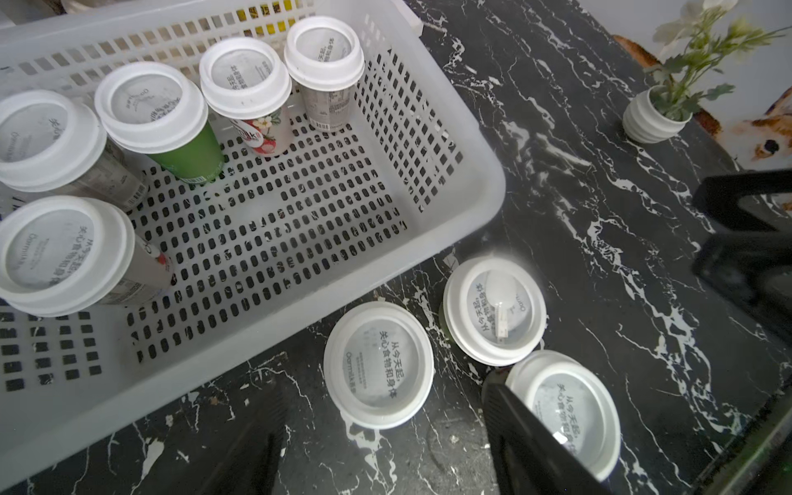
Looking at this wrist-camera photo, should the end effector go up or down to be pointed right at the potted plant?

up

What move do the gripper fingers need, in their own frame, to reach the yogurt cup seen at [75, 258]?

left 189 millimetres; up 3 millimetres; forward 83 millimetres

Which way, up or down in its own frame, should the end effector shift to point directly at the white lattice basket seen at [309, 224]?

down

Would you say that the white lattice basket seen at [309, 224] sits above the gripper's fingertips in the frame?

yes

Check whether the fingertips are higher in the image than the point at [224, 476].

yes

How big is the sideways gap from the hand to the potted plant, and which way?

right 319 millimetres

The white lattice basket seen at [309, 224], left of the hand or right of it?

left

